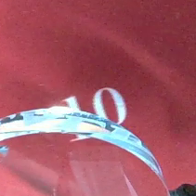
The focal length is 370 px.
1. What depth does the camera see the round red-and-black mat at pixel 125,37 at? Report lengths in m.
About 0.103 m.
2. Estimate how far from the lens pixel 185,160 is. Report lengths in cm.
About 12.4 cm.
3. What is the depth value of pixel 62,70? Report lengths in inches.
About 4.3 in.
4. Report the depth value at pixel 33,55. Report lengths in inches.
About 4.2 in.
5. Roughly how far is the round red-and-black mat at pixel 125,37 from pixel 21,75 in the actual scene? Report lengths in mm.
About 34 mm.
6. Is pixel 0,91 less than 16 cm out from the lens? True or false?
True.
